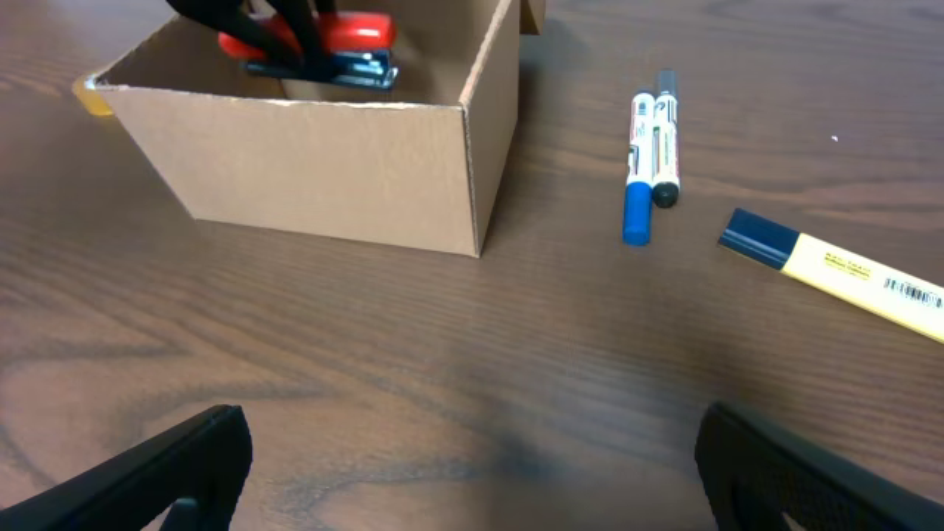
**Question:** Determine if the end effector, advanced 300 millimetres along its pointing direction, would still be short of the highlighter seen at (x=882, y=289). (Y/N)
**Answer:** N.

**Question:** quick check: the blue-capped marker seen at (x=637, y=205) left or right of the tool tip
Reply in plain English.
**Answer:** To reach the blue-capped marker seen at (x=637, y=205), the hand has to go right.

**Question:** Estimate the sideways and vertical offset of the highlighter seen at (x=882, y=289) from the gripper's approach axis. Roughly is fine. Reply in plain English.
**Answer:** The alignment correction needed for the highlighter seen at (x=882, y=289) in gripper coordinates is 198 millimetres to the right and 34 millimetres down.

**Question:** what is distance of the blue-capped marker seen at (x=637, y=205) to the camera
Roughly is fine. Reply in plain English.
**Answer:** In this image, the depth of the blue-capped marker seen at (x=637, y=205) is roughly 271 millimetres.

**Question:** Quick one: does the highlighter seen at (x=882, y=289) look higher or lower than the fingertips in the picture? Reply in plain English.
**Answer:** The highlighter seen at (x=882, y=289) is higher in the picture.

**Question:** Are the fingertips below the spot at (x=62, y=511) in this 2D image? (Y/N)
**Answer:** N.

